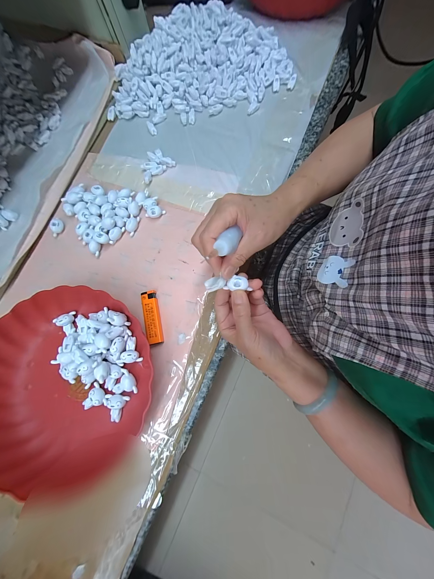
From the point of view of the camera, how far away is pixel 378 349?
0.552 ft

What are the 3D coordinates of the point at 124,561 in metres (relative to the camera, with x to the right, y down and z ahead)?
(-0.117, 0.341, 0.247)

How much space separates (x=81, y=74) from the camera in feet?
1.34

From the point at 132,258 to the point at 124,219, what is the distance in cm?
6.9

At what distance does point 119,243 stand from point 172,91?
322mm

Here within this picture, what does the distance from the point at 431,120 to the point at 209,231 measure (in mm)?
212

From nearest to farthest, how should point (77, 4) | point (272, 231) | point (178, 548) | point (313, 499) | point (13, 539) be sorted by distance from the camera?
point (272, 231) < point (13, 539) < point (77, 4) < point (313, 499) < point (178, 548)

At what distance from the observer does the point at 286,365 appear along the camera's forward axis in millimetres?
235

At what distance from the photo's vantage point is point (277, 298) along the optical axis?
0.35 metres

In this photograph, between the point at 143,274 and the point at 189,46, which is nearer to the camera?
the point at 143,274

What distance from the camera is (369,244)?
17.7cm

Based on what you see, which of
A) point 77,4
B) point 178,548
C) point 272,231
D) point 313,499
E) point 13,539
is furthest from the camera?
point 178,548

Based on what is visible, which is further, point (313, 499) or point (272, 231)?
point (313, 499)

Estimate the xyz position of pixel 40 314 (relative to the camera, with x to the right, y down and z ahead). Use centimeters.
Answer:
(-26.5, 3.8, 29.5)

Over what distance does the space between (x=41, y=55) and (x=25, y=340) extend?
600mm

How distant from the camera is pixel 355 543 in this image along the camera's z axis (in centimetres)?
85.1

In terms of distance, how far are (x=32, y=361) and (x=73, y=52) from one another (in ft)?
1.92

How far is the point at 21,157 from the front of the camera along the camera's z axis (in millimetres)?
376

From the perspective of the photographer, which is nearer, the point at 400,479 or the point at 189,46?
the point at 400,479

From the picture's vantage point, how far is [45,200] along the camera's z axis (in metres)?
0.35

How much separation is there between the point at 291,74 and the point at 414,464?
24.23 inches

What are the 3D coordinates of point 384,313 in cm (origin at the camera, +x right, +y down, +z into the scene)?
(13.9, 1.9, 16.2)

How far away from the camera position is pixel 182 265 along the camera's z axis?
0.32 meters
